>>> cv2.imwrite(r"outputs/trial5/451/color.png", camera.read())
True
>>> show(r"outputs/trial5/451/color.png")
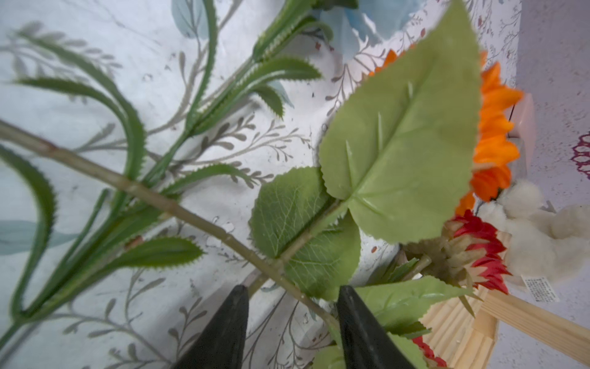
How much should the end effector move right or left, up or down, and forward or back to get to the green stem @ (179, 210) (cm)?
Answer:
left by 5.1 cm / up by 3.6 cm / forward by 1.4 cm
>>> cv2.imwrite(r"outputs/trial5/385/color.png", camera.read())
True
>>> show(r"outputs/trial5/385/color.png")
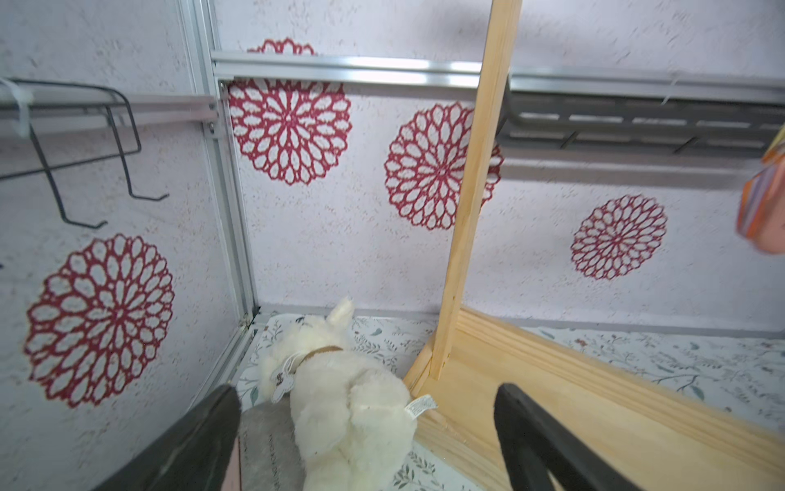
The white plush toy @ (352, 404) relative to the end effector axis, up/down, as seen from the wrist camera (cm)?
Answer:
down by 17.1 cm
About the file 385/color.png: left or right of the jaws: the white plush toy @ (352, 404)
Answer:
left
